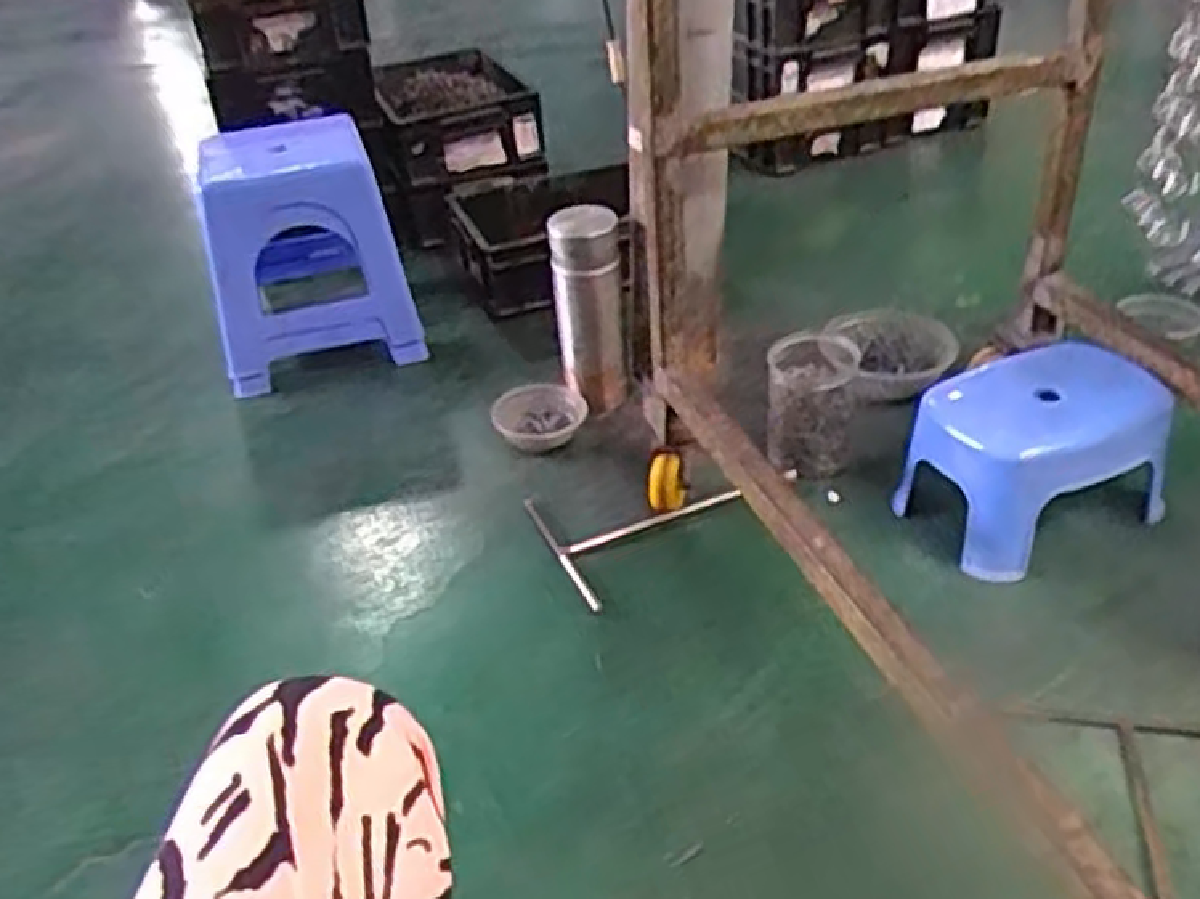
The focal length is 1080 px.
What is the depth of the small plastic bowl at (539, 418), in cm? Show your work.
Endpoints: (489, 416), (587, 416)
Real size ≈ 11.9 cm
Size in pixels = 587 - 489 = 98 px
Depth = focal length × real size / size in pixels = 1080 × 11.9 / 98 = 131.1 cm
